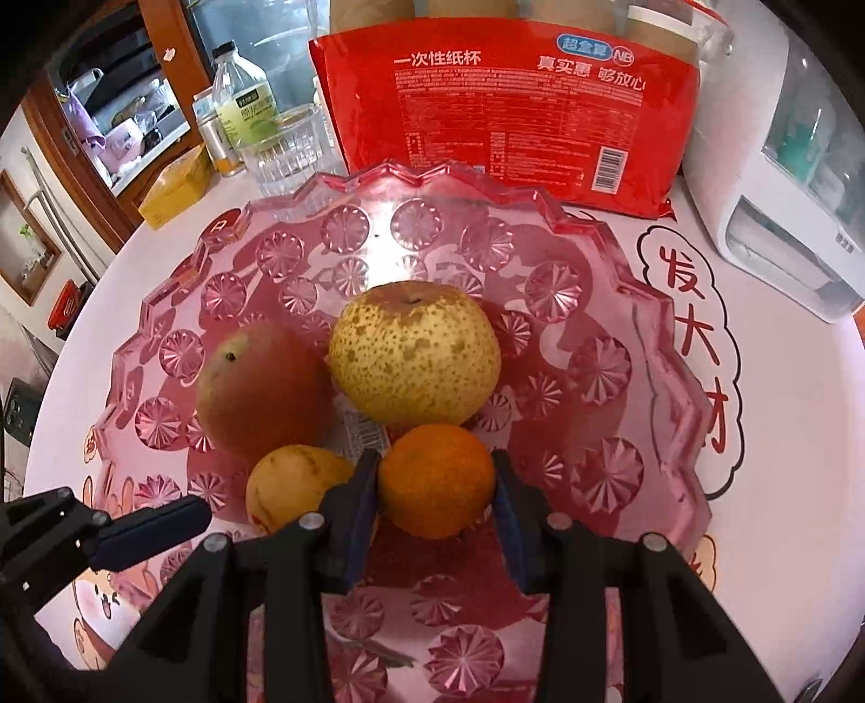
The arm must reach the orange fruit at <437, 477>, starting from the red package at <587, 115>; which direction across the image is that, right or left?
Left
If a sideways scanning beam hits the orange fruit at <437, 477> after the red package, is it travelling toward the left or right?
Left
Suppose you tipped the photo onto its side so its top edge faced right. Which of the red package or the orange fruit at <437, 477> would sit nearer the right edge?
The red package
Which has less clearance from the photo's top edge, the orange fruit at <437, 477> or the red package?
The red package
